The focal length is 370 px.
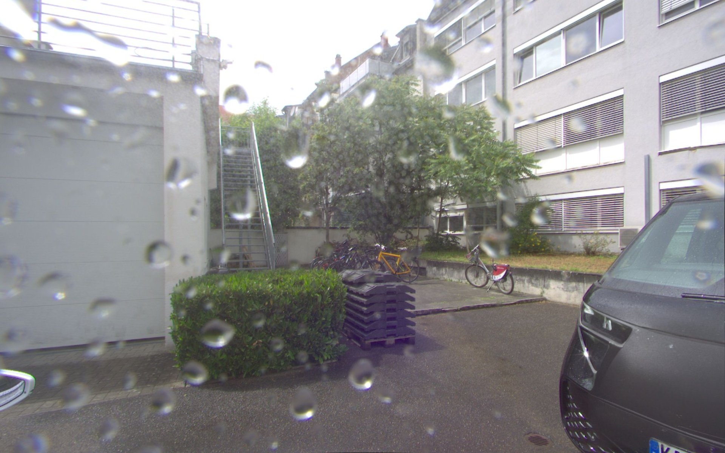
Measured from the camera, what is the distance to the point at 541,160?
14.8 meters

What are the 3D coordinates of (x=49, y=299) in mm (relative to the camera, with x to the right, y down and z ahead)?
(-4711, 956, 5572)

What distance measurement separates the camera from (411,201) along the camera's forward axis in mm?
14248

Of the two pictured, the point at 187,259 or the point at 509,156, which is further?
the point at 509,156

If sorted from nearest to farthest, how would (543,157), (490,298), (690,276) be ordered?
(690,276) < (490,298) < (543,157)

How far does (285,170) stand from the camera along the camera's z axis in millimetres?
17103

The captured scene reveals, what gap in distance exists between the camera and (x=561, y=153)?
46.2 ft

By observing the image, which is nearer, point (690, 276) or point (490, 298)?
point (690, 276)

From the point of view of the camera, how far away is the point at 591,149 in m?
13.1

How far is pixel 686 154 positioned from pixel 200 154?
500 inches

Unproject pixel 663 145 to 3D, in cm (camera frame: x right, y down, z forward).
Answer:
(904, -254, 1114)

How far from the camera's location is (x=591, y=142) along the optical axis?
13.0 meters

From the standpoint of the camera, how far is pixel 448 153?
13.0 metres

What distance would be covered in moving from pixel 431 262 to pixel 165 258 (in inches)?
318

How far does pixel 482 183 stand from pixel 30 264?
1132 cm

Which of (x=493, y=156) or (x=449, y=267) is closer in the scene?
(x=449, y=267)

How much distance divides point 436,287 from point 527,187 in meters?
7.66

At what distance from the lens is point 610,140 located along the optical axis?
1250 cm

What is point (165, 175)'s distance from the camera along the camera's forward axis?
222 inches

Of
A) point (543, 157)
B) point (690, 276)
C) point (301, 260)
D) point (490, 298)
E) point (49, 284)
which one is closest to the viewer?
point (690, 276)

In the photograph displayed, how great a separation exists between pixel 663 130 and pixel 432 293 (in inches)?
349

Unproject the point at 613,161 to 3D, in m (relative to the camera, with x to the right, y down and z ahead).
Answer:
(8.41, -2.32, 12.43)

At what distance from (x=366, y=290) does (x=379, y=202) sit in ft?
31.1
